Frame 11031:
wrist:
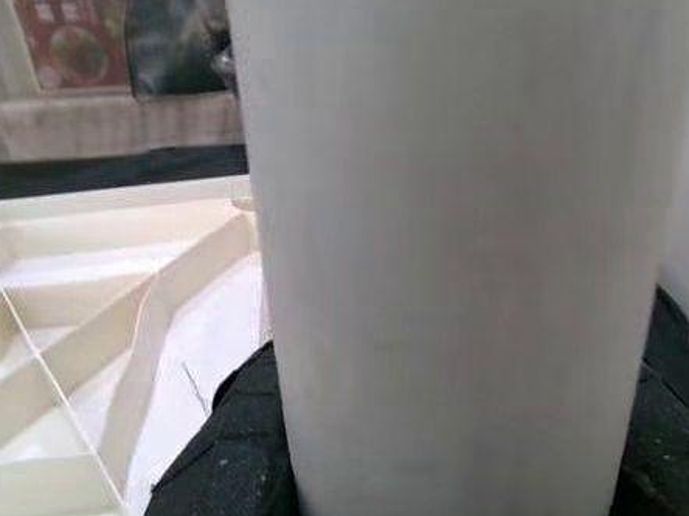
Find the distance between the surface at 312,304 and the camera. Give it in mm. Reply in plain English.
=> The surface at 312,304 sits about 54 mm away.
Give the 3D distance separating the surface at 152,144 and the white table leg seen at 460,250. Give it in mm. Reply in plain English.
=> It comes to 923 mm.
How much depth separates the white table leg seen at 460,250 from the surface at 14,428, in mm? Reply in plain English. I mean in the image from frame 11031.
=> Approximately 258 mm.
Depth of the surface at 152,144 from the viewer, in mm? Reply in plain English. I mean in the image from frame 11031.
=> Maybe 914 mm.
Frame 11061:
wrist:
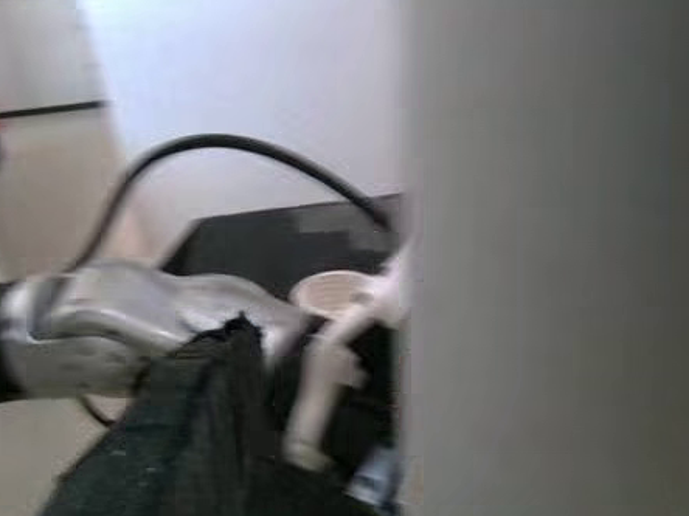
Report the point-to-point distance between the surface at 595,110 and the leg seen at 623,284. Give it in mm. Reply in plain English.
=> That's roughly 15 mm.
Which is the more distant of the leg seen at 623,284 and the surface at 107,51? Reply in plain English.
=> The surface at 107,51 is the more distant one.
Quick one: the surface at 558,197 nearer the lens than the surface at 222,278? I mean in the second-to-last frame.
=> Yes.
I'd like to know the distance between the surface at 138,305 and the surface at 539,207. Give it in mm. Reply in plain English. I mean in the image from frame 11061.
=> The distance is about 231 mm.
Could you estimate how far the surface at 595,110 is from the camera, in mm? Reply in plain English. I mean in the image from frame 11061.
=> Looks like 49 mm.
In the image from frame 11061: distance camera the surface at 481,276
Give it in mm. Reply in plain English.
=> Looks like 57 mm.
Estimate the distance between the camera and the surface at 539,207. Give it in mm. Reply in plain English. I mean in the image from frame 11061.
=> Roughly 52 mm.
